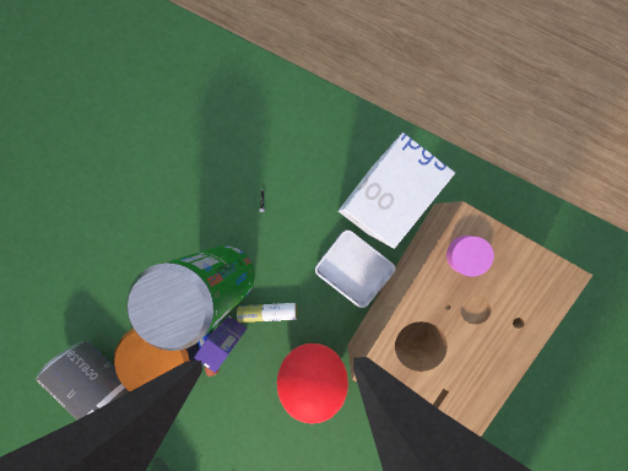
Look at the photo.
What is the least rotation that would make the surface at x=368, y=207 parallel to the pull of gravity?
90°

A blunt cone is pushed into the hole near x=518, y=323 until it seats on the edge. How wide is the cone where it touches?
1.0 cm

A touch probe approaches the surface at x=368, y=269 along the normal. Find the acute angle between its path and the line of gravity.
0°

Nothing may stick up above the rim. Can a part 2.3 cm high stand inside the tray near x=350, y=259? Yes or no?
No

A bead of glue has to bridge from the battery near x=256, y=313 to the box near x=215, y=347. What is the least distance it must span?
0.6 cm

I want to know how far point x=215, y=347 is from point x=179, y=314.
8.2 cm

